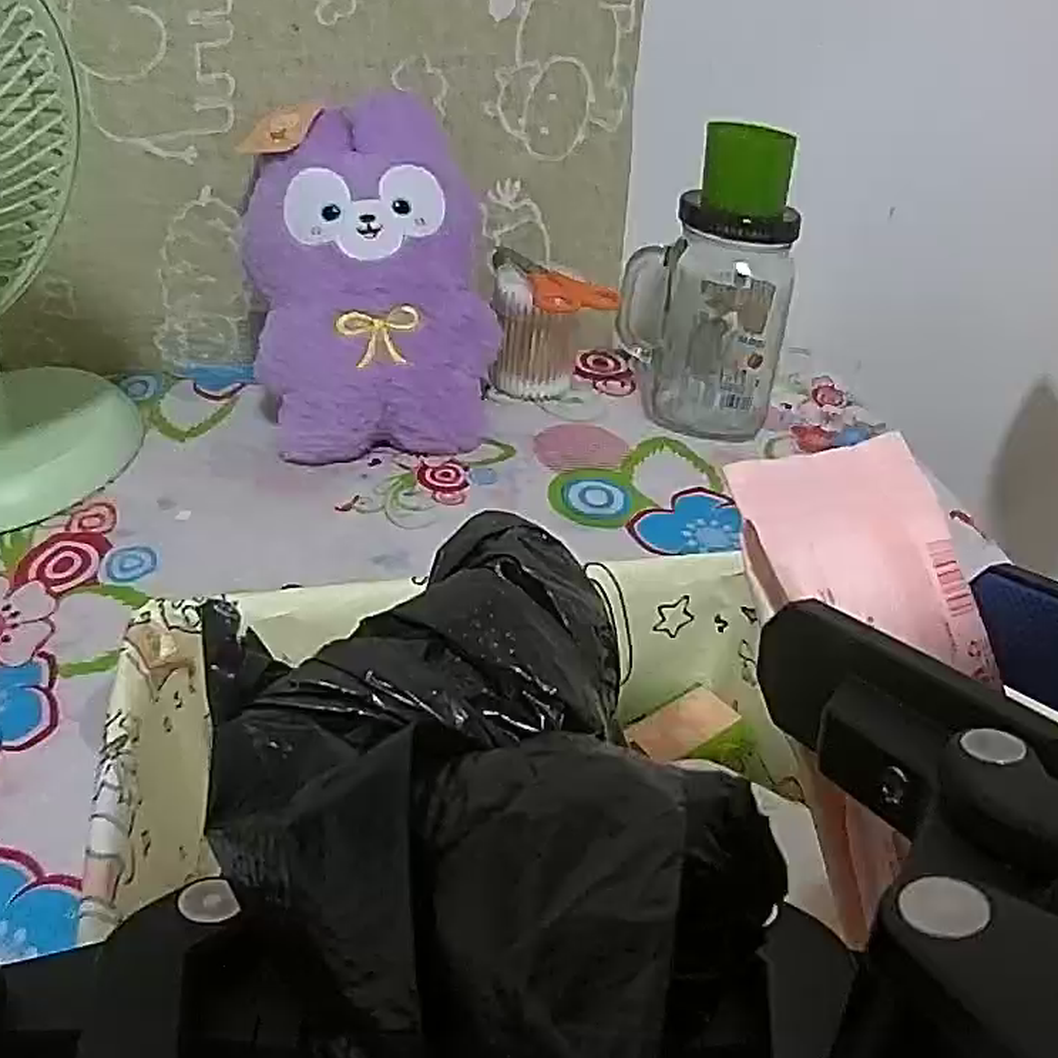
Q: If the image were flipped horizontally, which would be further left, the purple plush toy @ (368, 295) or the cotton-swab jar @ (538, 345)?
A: the cotton-swab jar
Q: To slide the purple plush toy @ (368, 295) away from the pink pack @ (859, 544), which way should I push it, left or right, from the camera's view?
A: left
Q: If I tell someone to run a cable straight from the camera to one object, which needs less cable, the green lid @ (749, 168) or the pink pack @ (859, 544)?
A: the pink pack
